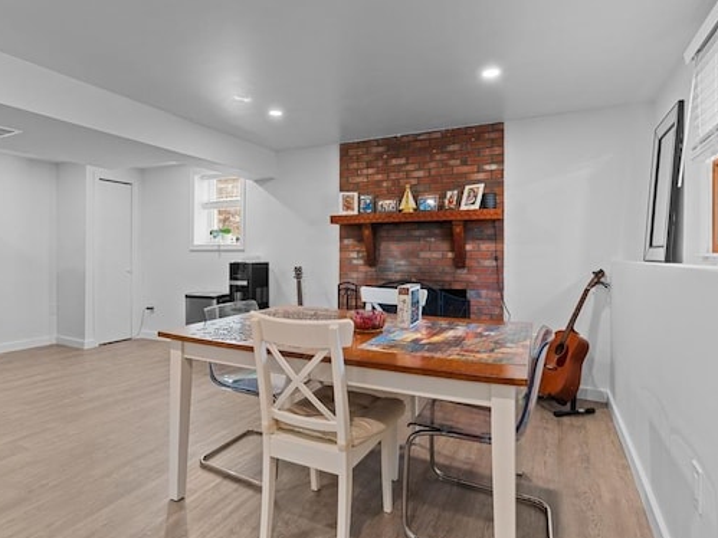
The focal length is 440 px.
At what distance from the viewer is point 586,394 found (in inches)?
148

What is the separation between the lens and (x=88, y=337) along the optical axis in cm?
537

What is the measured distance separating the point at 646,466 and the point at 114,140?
403 cm

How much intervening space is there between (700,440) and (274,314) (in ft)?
6.59

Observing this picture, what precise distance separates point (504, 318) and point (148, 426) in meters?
3.00

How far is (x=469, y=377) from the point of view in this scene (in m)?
1.49

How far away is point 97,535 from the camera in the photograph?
1.87 m

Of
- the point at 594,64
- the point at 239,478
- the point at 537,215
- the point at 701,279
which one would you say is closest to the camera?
the point at 701,279

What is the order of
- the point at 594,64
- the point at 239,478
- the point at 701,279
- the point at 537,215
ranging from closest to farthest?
the point at 701,279, the point at 239,478, the point at 594,64, the point at 537,215

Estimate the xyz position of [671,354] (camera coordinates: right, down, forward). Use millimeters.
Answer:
(1221, 333, 1761)

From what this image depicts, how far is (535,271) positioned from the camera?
3905 mm

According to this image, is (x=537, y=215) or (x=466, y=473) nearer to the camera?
(x=466, y=473)

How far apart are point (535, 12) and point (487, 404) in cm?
189

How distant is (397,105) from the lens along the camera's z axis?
3.52m

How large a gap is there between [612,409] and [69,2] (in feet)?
13.9

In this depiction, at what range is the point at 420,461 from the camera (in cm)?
260

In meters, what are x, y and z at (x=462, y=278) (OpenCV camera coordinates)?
(0.97, 0.08, 4.15)

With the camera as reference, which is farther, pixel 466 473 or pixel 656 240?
pixel 656 240

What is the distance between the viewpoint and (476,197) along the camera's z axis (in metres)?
3.96

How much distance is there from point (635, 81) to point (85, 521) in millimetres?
4113

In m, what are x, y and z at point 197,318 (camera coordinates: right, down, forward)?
(-1.88, 0.57, 5.08)

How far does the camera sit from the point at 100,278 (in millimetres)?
5543

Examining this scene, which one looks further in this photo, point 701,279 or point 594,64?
point 594,64
